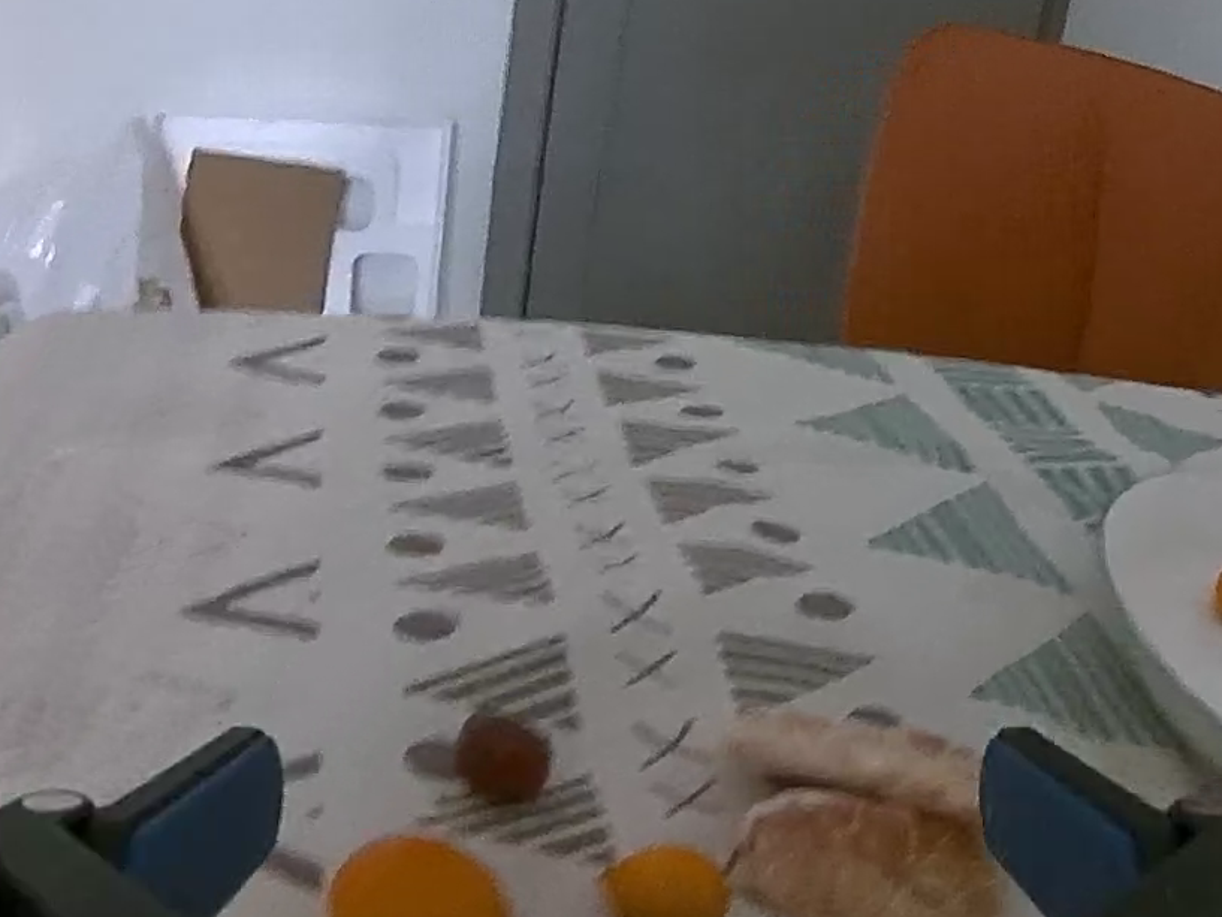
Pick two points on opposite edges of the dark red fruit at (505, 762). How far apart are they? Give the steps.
Actual size ≈ 2.5 cm
Edge pixels: (456, 738), (546, 783)
Size in pixels = sqrt((546 - 456)^2 + (783 - 738)^2) = 101 px
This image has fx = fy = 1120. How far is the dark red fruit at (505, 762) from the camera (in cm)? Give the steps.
Distance from the camera = focal length * actual size / size in pixels = 1120 * 2.5 / 101 = 27.7 cm
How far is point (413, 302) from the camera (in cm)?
172.8
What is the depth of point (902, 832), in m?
0.262
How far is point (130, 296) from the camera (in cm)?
142.7
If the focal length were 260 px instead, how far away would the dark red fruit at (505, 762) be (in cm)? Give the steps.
Distance from the camera = focal length * actual size / size in pixels = 260 * 2.5 / 101 = 6.4 cm
